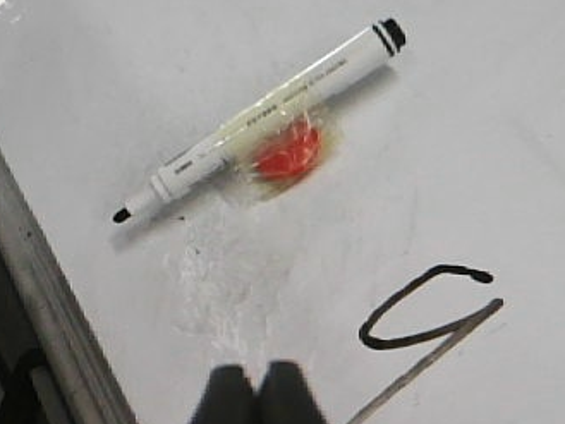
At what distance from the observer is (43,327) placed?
0.340m

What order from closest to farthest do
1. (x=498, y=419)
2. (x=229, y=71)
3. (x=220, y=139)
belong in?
1. (x=498, y=419)
2. (x=220, y=139)
3. (x=229, y=71)

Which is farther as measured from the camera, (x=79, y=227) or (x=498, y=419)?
(x=79, y=227)

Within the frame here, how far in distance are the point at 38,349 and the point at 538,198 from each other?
20.3cm

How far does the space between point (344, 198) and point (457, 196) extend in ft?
0.141

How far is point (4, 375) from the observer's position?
427 mm

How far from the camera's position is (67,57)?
426mm

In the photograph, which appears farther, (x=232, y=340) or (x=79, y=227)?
(x=79, y=227)

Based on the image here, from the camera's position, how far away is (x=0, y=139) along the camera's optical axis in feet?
1.355

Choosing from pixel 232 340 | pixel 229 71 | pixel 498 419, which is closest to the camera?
pixel 498 419

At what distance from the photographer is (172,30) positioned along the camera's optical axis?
410 millimetres

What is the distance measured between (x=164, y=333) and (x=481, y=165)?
134mm

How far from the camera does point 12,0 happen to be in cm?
46.8

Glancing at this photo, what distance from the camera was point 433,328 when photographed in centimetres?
28.6

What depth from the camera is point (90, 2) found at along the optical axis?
0.443 m

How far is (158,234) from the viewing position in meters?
0.347

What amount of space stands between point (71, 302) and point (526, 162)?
0.615 ft

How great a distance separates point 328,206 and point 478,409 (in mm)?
96

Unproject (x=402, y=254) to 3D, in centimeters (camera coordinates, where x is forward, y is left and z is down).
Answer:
(30.3, -4.3, 1.5)

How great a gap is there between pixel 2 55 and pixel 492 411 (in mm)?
316

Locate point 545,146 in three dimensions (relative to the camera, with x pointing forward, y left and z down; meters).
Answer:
(0.306, -0.095, -0.024)

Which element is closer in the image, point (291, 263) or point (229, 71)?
point (291, 263)

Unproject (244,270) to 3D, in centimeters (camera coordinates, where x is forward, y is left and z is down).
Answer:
(32.2, 1.5, 2.2)
